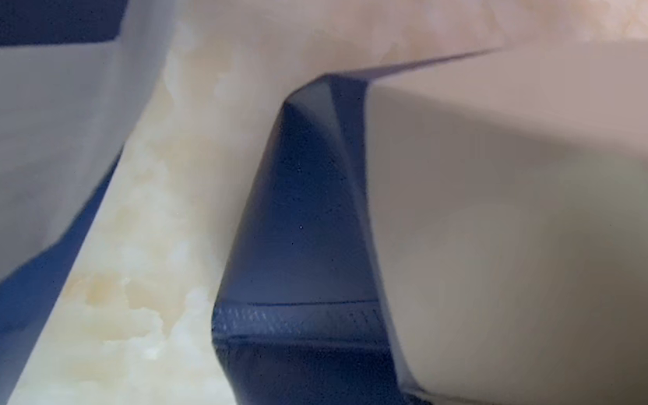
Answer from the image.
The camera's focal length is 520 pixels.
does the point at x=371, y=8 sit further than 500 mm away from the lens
no
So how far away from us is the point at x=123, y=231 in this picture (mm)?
240 mm
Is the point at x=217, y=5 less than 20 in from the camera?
yes
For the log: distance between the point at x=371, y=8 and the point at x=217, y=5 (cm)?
6.5 cm
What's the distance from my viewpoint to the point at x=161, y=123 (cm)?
24.0 cm
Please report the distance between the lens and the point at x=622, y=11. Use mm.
286 mm
